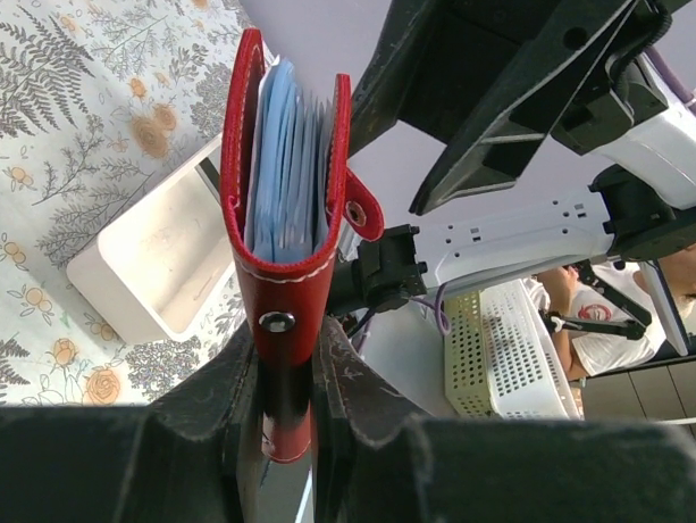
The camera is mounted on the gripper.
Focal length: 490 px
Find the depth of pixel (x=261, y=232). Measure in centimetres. Estimated at 9 centimetres.
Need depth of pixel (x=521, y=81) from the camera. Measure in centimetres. Roughly 18 centimetres.
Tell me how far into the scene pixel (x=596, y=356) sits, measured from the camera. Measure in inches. It's 62 inches away.
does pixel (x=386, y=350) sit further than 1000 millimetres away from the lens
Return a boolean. false
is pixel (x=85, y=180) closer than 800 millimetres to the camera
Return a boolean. true
